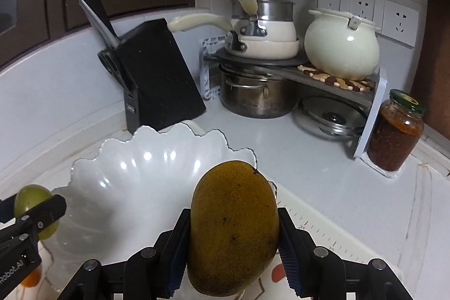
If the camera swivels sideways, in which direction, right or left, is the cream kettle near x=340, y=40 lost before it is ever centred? left
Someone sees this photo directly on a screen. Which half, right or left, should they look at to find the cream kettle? right
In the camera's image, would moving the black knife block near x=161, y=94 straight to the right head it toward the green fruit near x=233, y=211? yes
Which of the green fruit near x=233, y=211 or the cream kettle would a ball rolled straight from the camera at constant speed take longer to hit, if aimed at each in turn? the cream kettle
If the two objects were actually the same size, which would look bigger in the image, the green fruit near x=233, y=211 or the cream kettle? the green fruit
